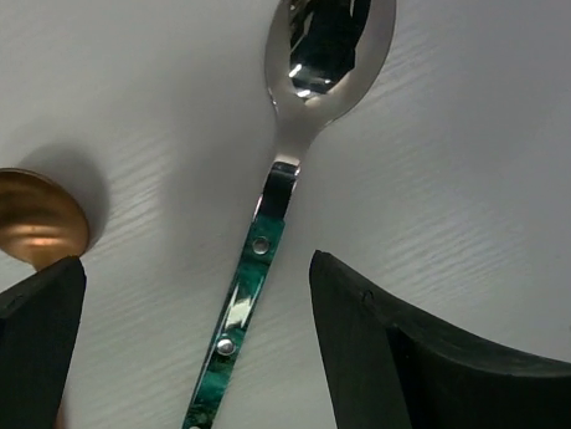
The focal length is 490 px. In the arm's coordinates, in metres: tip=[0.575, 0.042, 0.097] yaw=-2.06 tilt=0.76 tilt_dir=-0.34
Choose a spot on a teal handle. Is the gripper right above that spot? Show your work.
Teal handle: at (265, 233)
Going straight down, the gripper lands at: (220, 232)
Gap right in the picture ~ 0.019 m
Gap up in the picture ~ 0.001 m
Picture right, in the arm's axes = (cos(yaw), sin(yaw)) = (cos(-2.06), sin(-2.06)) = (-0.470, -0.883)
Picture up, in the arm's axes = (-sin(yaw), cos(yaw)) = (0.883, -0.470)
Move = gap right * picture right + gap up * picture up = 0.019 * (-0.470, -0.883) + 0.001 * (0.883, -0.470) = (-0.008, -0.017) m
New position = tip + move = (0.575, 0.042) + (-0.008, -0.017) = (0.567, 0.025) m
Distance to move = sqrt((-0.008)**2 + (-0.017)**2) = 0.019 m
Lined up (within 0.02 m)? 0.019 < 0.02, so yes
